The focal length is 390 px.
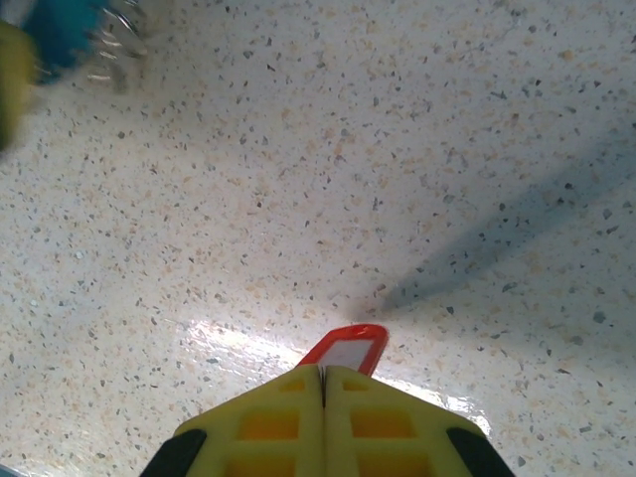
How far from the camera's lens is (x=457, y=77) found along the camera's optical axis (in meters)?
0.135

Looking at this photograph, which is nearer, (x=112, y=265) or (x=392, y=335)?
(x=392, y=335)

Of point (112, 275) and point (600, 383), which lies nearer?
point (600, 383)

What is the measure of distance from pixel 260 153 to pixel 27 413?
19.0 centimetres

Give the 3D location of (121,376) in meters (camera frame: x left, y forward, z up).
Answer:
(0.095, 0.186, -0.064)

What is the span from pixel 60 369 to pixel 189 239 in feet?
0.342

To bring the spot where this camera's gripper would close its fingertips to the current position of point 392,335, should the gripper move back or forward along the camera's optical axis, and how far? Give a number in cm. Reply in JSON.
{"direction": "forward", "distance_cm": 5.4}

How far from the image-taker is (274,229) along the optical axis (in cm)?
15.8

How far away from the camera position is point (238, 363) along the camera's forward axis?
0.167 metres

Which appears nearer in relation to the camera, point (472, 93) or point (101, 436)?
point (472, 93)

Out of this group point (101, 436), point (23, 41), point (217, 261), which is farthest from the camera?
point (101, 436)

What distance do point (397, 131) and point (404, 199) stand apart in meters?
0.025

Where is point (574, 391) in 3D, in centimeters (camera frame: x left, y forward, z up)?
(-8.6, 13.0, -5.0)

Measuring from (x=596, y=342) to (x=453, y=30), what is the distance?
0.381ft

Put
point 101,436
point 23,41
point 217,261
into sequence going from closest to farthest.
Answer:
point 23,41 < point 217,261 < point 101,436

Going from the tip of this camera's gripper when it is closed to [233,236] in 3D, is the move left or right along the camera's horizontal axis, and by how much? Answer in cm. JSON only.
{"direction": "left", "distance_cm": 3.8}

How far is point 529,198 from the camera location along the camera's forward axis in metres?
0.130

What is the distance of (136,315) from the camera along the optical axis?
181 millimetres

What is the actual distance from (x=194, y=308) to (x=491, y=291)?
0.398 ft

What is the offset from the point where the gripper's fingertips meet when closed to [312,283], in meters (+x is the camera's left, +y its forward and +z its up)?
(0.004, 0.062, 0.018)

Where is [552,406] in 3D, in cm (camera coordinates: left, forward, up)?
(-8.0, 13.2, -5.6)

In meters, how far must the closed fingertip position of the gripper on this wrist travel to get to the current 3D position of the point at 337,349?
0.044

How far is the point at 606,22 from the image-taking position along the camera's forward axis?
121 mm

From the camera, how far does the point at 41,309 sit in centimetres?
19.9

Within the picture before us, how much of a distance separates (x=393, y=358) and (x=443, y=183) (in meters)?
0.067

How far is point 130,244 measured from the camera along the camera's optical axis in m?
0.180

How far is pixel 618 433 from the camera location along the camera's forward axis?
4.99 inches
